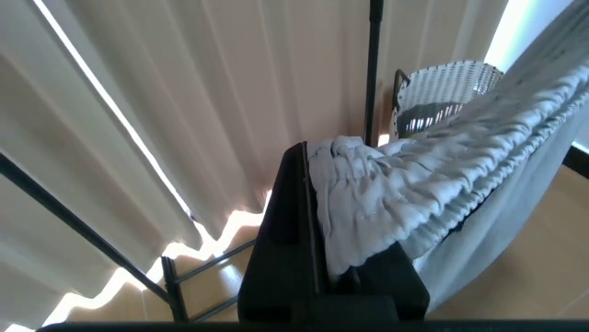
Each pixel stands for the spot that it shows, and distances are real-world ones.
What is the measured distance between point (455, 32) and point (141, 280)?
4.423ft

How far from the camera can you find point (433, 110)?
1113 millimetres

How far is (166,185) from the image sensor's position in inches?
35.96

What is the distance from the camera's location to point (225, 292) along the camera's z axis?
1.05 meters

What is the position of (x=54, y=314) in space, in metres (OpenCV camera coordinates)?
(-0.828, 0.530, 1.045)

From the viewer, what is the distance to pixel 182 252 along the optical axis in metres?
1.16

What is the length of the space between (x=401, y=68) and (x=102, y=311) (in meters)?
1.38

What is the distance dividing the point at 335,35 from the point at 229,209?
720 millimetres

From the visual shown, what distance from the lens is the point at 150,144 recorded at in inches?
31.26

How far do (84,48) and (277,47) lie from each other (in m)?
0.44

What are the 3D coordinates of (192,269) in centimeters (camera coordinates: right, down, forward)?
(-36.9, 39.4, 111.6)

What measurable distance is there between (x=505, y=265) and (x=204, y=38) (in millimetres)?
1128

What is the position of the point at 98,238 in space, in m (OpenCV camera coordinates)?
(-0.441, 0.171, 0.684)

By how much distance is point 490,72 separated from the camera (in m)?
0.97

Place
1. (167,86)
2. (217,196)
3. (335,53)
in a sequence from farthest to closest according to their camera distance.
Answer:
(217,196) > (335,53) > (167,86)

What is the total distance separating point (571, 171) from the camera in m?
1.16

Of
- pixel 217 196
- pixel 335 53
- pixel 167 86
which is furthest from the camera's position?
pixel 217 196

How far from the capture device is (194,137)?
35.12 inches

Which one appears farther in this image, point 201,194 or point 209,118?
point 201,194

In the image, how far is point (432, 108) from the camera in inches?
43.68

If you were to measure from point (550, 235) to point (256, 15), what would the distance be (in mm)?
1163

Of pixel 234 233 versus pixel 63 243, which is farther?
pixel 234 233

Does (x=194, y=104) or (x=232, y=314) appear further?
(x=232, y=314)
